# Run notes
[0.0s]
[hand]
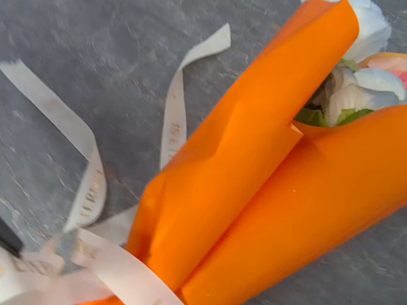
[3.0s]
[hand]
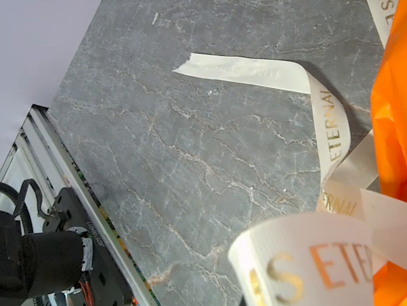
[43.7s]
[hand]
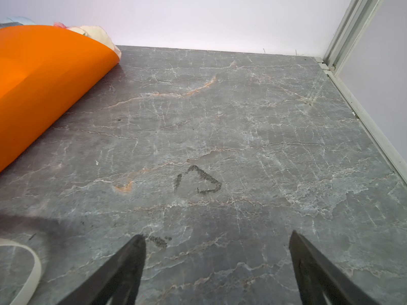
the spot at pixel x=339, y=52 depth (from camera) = 349mm
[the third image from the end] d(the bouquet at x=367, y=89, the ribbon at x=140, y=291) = 229mm
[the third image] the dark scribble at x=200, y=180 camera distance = 187mm
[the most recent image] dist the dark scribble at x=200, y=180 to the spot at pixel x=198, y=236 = 52mm
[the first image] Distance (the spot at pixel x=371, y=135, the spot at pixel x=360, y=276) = 123mm
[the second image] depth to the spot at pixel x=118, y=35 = 467mm
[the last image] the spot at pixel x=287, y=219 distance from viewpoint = 161mm
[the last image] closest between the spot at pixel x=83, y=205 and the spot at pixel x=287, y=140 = the spot at pixel x=83, y=205
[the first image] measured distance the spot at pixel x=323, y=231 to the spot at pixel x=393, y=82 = 133mm
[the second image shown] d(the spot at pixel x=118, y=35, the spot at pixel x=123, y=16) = 30mm
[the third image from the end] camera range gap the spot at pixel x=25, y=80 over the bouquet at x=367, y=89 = 50mm
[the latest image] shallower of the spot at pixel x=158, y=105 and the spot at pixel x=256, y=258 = the spot at pixel x=256, y=258
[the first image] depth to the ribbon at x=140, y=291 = 190mm
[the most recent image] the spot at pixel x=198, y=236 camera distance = 156mm
